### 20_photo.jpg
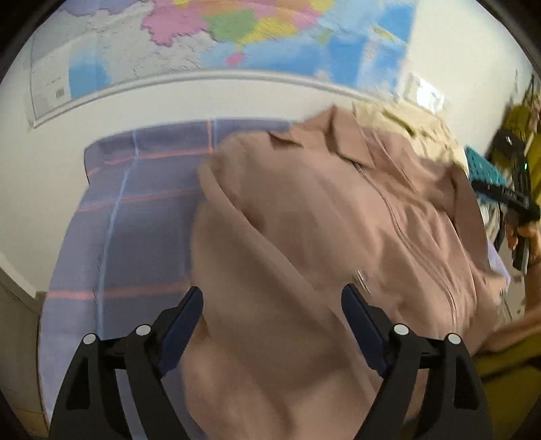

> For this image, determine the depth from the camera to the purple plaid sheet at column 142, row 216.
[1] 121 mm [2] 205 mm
2
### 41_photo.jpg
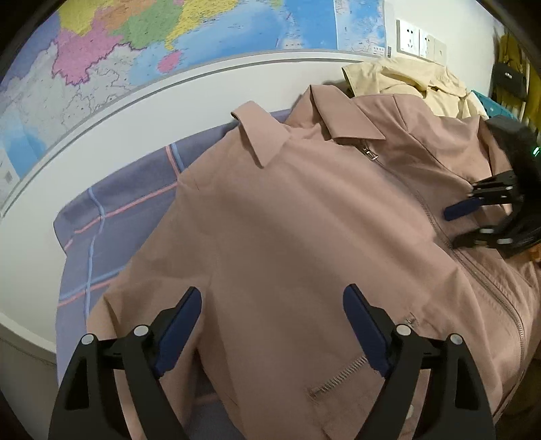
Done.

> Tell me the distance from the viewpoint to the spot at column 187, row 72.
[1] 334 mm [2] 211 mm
2
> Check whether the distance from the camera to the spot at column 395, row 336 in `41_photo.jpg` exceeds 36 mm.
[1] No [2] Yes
2
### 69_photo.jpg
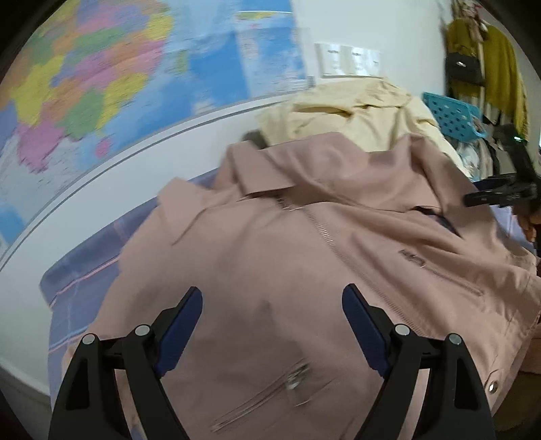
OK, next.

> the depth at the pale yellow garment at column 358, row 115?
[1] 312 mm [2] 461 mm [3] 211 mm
1
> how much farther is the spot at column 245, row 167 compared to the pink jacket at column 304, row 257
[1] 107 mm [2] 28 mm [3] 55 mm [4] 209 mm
1
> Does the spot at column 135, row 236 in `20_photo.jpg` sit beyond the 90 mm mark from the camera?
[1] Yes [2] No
1
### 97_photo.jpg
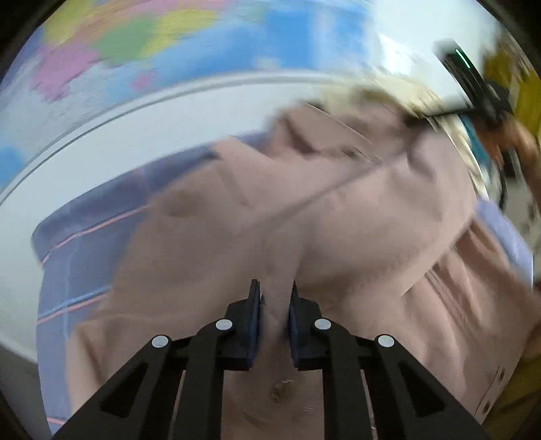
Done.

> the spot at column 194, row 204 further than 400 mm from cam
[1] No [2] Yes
1
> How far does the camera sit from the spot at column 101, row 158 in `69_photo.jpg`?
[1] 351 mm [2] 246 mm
2
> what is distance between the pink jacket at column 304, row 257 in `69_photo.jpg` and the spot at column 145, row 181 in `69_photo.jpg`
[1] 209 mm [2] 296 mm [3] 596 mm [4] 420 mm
2
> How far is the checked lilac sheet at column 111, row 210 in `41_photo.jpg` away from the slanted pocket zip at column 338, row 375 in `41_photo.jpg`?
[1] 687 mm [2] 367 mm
2
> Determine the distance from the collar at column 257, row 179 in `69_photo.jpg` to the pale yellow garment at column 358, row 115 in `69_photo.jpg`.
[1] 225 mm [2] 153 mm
1
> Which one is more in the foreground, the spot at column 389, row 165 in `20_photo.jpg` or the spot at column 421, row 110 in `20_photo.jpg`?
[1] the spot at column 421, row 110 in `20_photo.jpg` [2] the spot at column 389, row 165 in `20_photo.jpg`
2
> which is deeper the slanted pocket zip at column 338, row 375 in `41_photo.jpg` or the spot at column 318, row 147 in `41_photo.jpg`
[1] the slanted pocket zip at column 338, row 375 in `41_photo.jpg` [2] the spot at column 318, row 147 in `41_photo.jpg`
2
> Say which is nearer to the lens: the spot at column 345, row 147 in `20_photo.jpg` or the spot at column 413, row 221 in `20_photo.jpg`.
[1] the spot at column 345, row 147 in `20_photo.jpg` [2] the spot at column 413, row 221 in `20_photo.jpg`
2
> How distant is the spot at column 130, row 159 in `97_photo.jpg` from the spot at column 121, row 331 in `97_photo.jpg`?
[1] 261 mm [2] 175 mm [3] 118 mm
1
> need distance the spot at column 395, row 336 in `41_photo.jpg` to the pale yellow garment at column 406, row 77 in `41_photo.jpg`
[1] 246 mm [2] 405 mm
2
